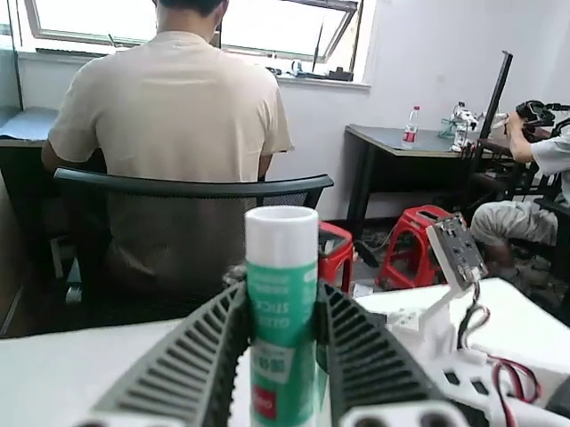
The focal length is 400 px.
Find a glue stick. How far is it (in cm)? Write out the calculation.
Position in the image: (282, 268)
Edges: (254, 316), (312, 316)
Size in the image = 312 - 254 = 58 px
Real size ≈ 1.6 cm
Distance = focal length × real size / size in the image = 400 × 1.6 / 58 = 11.0 cm
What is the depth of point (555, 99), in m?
2.609
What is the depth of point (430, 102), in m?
2.464
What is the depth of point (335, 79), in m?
2.282
